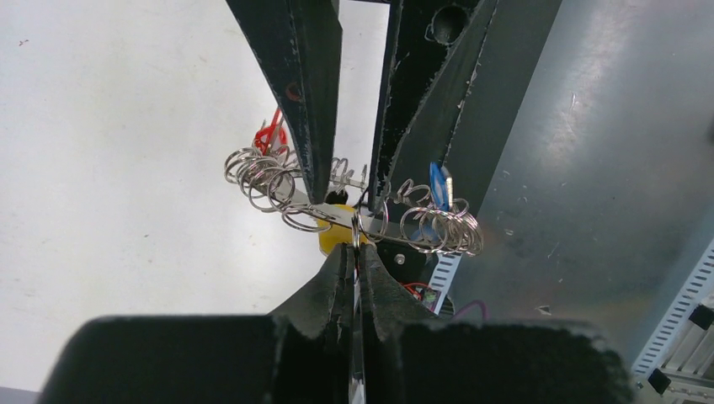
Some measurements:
**Figure out whether the surface at (311, 252) or the surface at (151, 45) is nearer the camera. Answer in JSON.**
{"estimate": "surface at (151, 45)"}

**Which is at less depth: the surface at (645, 383) or the surface at (594, 176)? Answer in JSON.**
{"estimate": "surface at (594, 176)"}

**The surface at (151, 45) to the surface at (594, 176), how far in centimeters? Answer in JSON.**
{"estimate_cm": 53.2}

**At what distance from the camera does the surface at (524, 260) appear in centimeters? Answer in JSON.**
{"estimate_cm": 49.1}

**More than 90 cm between the camera and the surface at (451, 290)? Answer in JSON.**
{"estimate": false}

